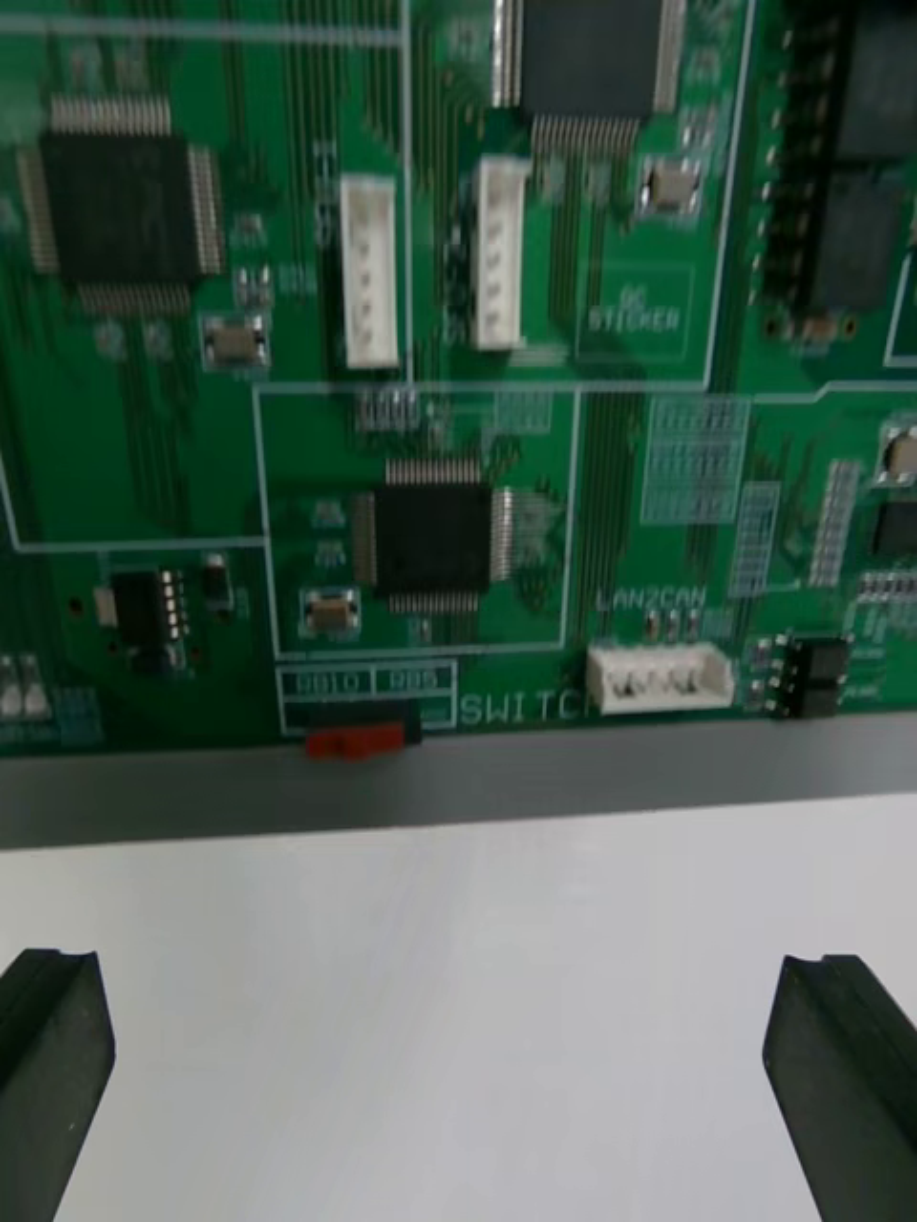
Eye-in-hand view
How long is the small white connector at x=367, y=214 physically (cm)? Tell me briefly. Approximately 1.3 cm.
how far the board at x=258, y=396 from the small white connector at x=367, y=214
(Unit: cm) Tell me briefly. Somewhere around 1.5 cm.
